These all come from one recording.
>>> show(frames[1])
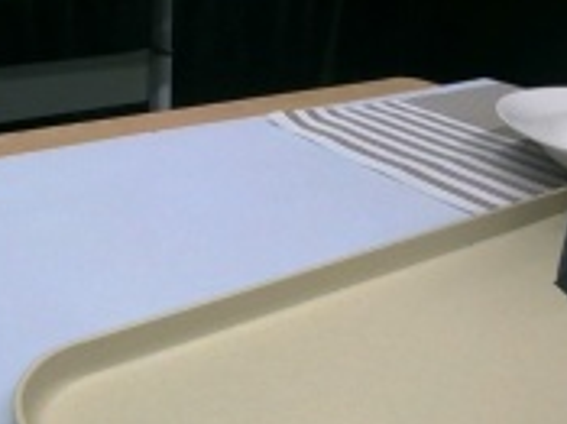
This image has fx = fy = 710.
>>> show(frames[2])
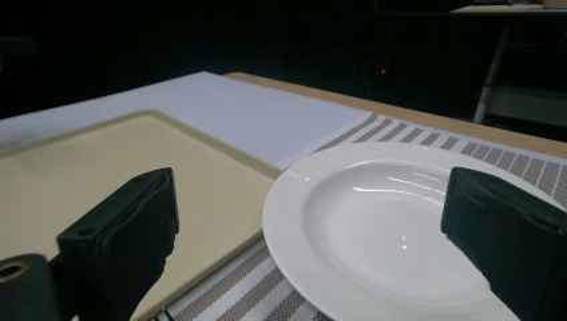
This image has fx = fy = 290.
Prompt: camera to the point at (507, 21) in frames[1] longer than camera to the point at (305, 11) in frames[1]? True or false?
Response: False.

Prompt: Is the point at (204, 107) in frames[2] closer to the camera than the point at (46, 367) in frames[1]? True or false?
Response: False.

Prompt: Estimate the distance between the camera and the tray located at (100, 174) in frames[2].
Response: 0.342m.

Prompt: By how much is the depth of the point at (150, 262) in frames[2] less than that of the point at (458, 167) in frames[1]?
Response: 0.442m.

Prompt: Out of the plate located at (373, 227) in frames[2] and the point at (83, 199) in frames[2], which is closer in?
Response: The plate located at (373, 227) in frames[2].

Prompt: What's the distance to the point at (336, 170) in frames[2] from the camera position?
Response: 0.275m.

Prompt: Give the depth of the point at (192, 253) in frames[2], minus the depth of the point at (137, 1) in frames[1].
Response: -1.745m.

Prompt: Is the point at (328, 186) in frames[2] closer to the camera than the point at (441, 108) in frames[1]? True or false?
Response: True.

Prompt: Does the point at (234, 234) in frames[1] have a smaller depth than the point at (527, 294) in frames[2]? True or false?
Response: False.

